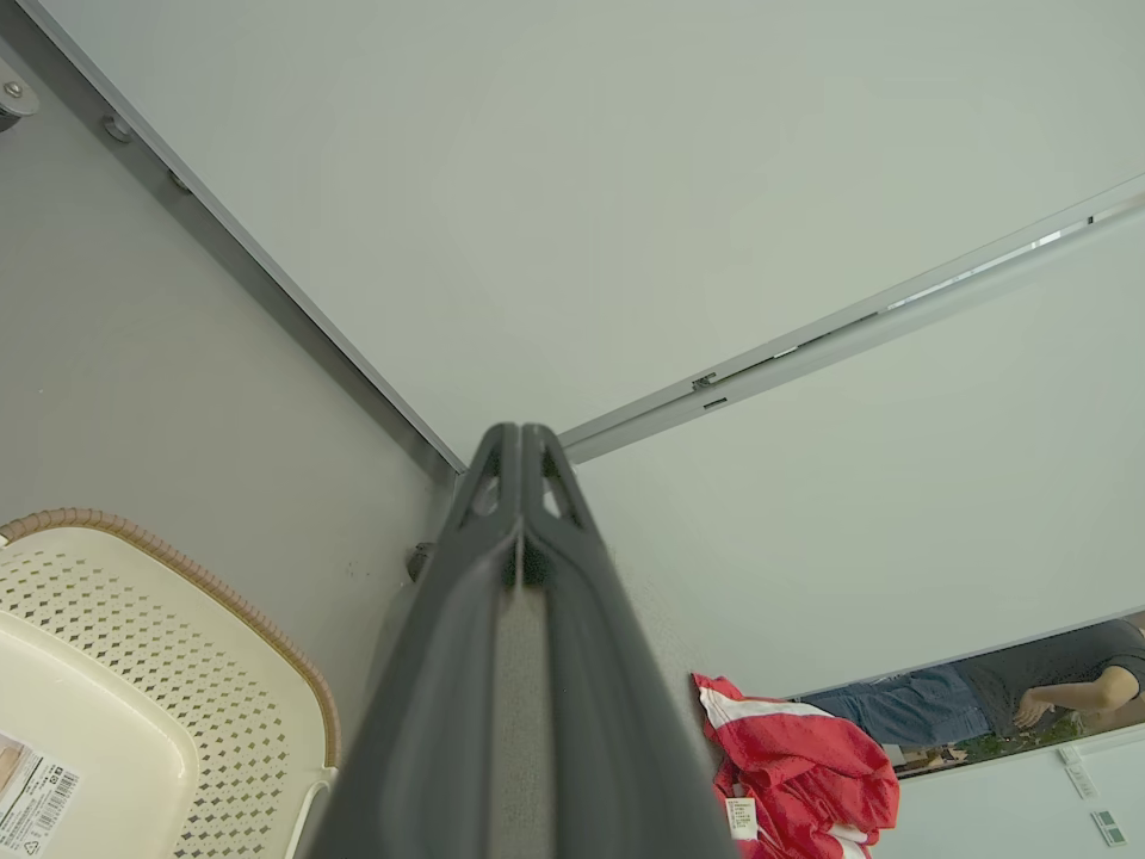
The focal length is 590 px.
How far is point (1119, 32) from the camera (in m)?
0.549
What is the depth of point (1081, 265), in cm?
71.3
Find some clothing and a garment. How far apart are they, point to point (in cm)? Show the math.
Clothing: at (916, 708), depth ≈ 219.6 cm
Garment: at (805, 765), depth ≈ 53.0 cm
Gap in the image plane ≈ 155.9 cm
Depth gap = 219.6 − 53.0 = 166.6 cm
Total distance = √(gap in the image plane² + depth gap²) = √(155.9² + 166.6²) = 228.2 cm
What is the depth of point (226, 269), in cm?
78.0
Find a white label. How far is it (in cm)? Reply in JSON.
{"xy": [0, 797], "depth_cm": 37.4}
